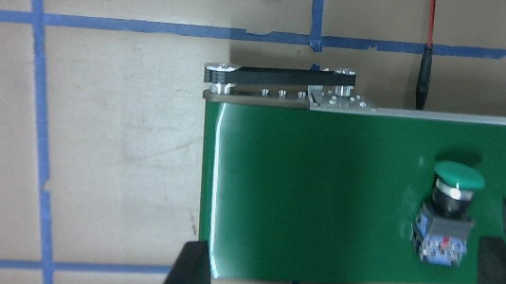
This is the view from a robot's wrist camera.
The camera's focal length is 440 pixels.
Left or right: which way must the jaws travel to line up with the green button at (456, 174)?
[A] right
[B] left
Answer:
[A] right
how far ahead along the gripper direction is the green button at (456, 174)
[A] 18.1 centimetres
[B] 62.5 centimetres
[C] 9.8 centimetres
[D] 33.6 centimetres
Answer:
[A] 18.1 centimetres
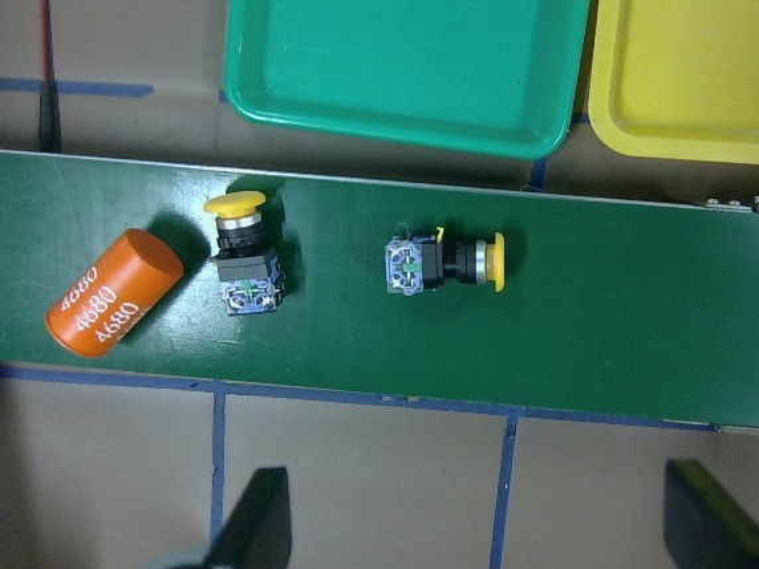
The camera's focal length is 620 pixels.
Left or right: which way must the jaws travel to line up with the orange cylinder?
[A] right
[B] left
Answer:
[B] left
how far ahead along the gripper direction is the orange cylinder
[A] 10.9 centimetres
[B] 5.0 centimetres
[C] 23.7 centimetres
Answer:
[C] 23.7 centimetres
